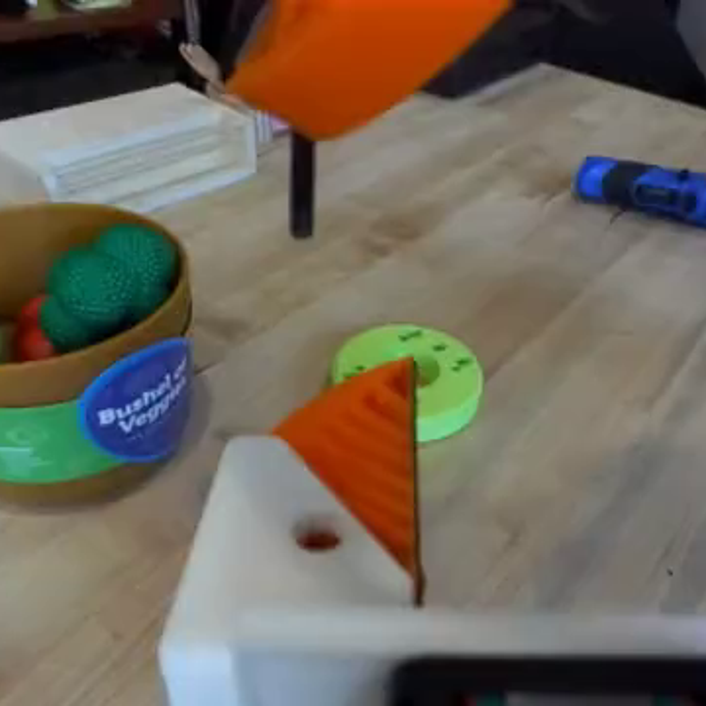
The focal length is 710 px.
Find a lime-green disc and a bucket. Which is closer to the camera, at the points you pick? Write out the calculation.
Lime-green disc: pixel (450, 371), depth ≈ 42.3 cm
Bucket: pixel (42, 440), depth ≈ 31.4 cm
Compare the depths: 31.4 < 42.3
Closer: bucket
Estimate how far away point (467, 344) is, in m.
0.483
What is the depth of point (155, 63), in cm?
317.4
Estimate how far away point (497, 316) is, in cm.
51.0
